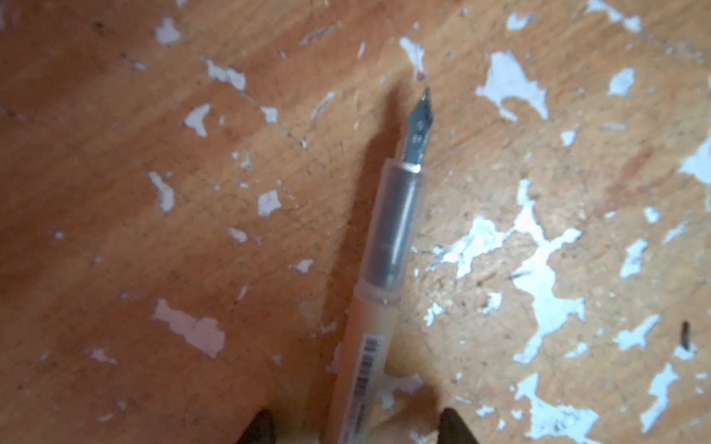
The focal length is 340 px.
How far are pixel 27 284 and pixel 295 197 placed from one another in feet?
0.223

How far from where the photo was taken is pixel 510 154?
0.084 metres

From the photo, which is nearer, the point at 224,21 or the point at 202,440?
the point at 224,21

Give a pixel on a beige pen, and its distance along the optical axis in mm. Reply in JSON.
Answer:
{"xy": [365, 342], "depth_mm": 84}

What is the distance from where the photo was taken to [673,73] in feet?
0.273

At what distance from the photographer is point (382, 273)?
81 millimetres

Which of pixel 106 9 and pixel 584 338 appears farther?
pixel 584 338

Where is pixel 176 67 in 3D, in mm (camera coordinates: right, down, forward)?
(-39, -31, 74)

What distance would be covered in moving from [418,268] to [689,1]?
0.085 metres

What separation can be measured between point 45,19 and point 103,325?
65 mm

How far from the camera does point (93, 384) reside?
0.088 m

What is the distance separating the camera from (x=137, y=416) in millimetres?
91

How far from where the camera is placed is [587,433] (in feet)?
0.344

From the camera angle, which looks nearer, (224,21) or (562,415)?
(224,21)

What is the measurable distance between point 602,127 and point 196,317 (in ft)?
0.366

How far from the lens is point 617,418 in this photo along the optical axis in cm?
10.5

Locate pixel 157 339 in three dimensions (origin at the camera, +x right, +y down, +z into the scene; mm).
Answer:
(-52, 29, 87)

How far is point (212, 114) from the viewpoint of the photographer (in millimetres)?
77
